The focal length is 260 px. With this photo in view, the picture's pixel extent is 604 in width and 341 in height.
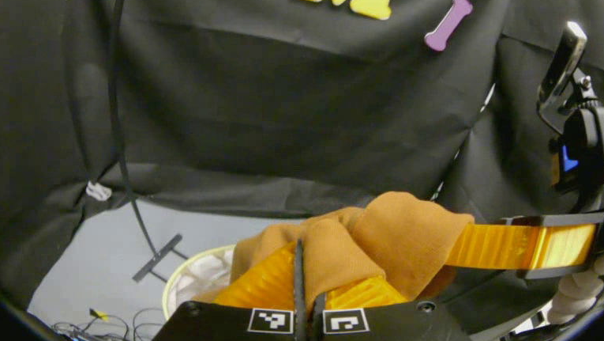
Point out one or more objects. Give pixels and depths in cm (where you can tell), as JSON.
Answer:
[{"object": "white laundry hamper", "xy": [192, 269], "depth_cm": 48.5}, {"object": "brown garment", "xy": [383, 234]}]

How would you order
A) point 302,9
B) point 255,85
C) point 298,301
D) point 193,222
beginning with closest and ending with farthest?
point 298,301, point 302,9, point 255,85, point 193,222

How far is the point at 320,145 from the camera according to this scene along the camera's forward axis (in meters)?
0.893

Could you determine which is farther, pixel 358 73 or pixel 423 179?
pixel 423 179

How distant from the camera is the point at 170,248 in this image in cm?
80.6

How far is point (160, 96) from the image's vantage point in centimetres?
68.4

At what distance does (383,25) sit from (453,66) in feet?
1.137

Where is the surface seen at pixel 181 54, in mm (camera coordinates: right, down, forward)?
(-357, -360, 607)

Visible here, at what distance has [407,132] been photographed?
0.904 metres

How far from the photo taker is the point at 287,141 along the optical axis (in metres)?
0.862

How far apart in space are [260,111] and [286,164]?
252 mm

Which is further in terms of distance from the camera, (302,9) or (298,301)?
(302,9)

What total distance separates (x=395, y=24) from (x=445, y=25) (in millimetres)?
210

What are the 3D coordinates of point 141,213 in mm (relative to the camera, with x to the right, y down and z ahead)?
(-635, 219, 860)

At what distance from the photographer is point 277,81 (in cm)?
71.3

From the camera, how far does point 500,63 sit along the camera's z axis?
0.671 meters

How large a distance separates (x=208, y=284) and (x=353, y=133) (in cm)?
70.8

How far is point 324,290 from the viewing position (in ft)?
0.315
